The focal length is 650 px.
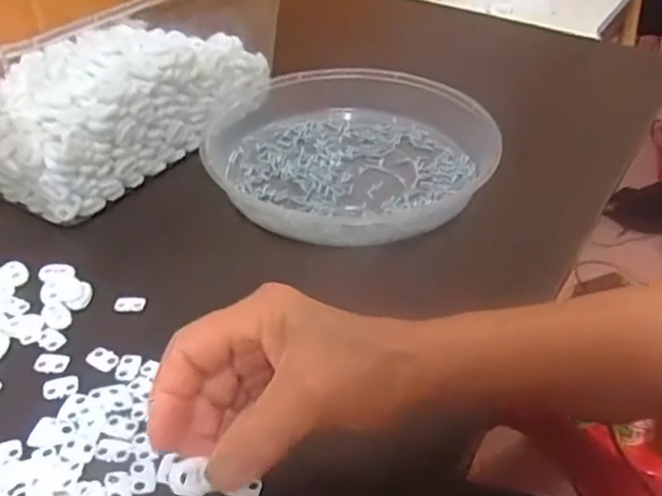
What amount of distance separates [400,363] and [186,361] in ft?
0.295

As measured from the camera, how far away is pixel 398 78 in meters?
0.618

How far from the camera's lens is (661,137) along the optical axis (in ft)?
6.405

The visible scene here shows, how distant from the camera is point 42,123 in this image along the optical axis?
1.565ft

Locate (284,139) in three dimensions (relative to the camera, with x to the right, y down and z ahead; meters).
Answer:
(-0.041, -0.096, 0.593)

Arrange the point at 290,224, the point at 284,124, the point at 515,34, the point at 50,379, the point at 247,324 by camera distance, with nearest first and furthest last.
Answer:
the point at 247,324
the point at 50,379
the point at 290,224
the point at 284,124
the point at 515,34

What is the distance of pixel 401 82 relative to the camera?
617 millimetres

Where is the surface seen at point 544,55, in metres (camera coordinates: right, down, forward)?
(0.270, -0.242, 0.839)

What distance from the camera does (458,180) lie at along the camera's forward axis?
0.530 metres

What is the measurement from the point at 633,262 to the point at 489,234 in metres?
0.853

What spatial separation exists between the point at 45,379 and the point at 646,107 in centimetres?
81.7

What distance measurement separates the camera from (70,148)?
1.499 feet

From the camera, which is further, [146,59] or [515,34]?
[515,34]

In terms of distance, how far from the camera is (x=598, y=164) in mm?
970

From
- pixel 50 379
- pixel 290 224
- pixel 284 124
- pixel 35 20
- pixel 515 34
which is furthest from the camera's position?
pixel 515 34

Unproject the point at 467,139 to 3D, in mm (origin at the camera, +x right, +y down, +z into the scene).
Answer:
(117, -92, 566)

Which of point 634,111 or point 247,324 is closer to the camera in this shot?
point 247,324

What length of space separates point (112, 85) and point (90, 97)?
0.018 meters

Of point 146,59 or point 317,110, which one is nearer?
point 146,59

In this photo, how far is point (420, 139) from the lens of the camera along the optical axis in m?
0.594

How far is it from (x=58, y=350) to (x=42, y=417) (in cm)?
5.2

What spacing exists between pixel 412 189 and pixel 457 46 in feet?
1.431

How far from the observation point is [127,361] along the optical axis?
0.387m
